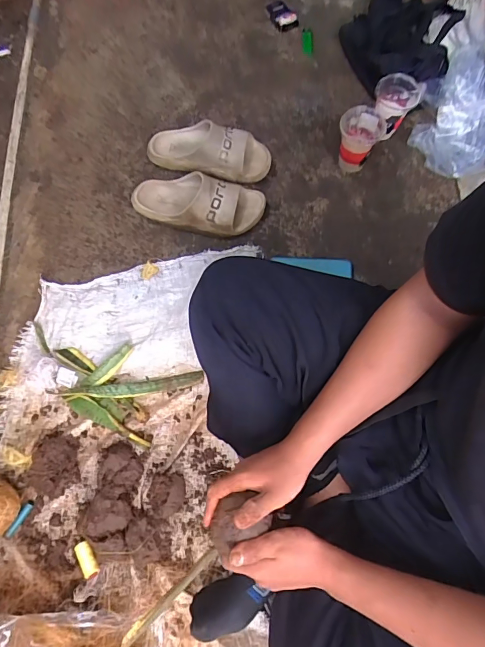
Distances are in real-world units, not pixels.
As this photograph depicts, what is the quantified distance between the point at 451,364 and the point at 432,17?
3.604 ft

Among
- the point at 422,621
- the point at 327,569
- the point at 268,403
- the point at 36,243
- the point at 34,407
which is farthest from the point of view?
the point at 36,243

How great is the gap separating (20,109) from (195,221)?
1.894 ft

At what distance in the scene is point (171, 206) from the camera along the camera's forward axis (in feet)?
2.911

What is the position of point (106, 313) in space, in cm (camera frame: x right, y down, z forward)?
(-28.4, -2.2, 82.0)

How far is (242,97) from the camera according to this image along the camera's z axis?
3.404ft

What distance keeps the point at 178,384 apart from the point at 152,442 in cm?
11.6

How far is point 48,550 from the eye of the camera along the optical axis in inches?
26.10

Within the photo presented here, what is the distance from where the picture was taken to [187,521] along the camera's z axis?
668mm

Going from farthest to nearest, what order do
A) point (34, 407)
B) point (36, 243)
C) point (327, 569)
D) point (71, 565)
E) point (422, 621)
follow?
point (36, 243), point (34, 407), point (71, 565), point (327, 569), point (422, 621)

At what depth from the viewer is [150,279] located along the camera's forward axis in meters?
0.845

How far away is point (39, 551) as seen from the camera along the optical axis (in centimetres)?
66.1

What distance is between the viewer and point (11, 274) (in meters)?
0.858

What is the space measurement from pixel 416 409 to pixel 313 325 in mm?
153

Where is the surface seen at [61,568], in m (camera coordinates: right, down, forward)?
(-0.302, 0.409, 0.653)

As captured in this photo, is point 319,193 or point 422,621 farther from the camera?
point 319,193

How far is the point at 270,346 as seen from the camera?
50.5 cm

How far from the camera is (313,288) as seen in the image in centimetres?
53.4

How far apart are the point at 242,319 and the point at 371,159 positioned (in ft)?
2.157

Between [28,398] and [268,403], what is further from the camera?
[28,398]

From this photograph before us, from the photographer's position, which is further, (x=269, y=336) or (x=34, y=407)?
(x=34, y=407)

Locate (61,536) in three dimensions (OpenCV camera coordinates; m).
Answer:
(-0.312, 0.365, 0.672)

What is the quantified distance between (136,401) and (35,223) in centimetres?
48.9
